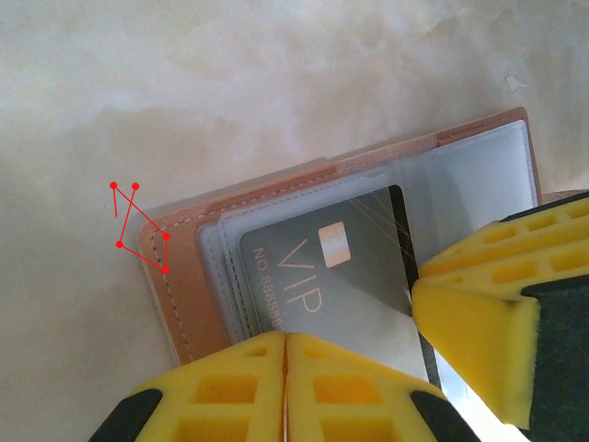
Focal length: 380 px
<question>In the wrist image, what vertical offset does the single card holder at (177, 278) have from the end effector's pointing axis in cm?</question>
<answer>up by 1.8 cm</answer>
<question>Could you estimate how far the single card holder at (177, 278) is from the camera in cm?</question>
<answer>about 9.0 cm</answer>
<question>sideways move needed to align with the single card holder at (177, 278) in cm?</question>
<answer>left by 2.6 cm</answer>
